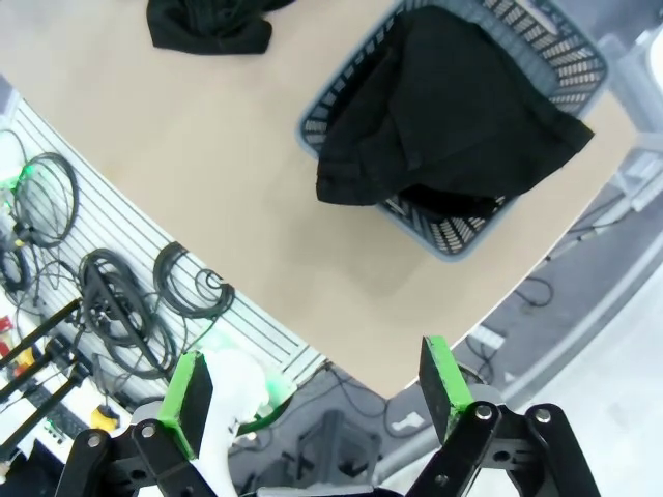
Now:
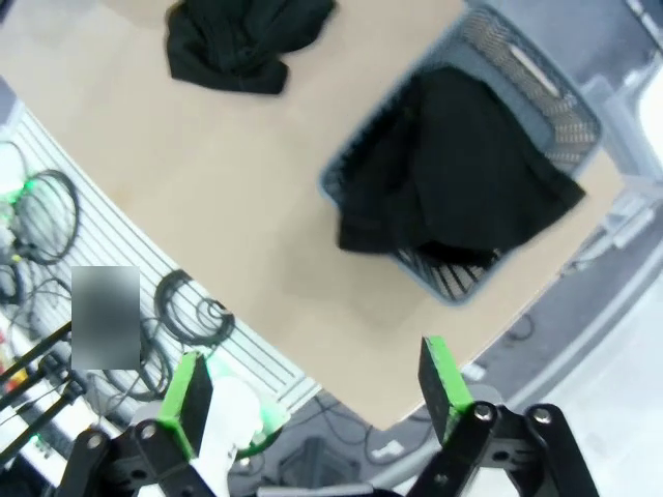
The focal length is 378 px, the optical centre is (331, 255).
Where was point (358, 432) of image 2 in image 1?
[377, 404]
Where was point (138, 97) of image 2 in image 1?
[121, 69]
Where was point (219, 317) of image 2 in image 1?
[218, 287]
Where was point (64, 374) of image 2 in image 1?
[70, 356]
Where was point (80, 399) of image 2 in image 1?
[86, 380]
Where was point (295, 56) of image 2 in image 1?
[278, 13]
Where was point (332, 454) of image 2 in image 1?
[350, 427]
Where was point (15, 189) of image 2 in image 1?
[14, 175]
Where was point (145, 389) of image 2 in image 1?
[149, 367]
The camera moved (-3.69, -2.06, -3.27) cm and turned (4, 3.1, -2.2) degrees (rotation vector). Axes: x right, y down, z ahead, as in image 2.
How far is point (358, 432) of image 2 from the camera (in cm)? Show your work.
Match in image 1: (377, 404)
Lens distortion: too large to triangulate
Depth by eye ≈ 171.6 cm
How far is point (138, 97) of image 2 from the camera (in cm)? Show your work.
Match in image 1: (121, 69)
Lens distortion: too large to triangulate
Depth by eye ≈ 51.4 cm
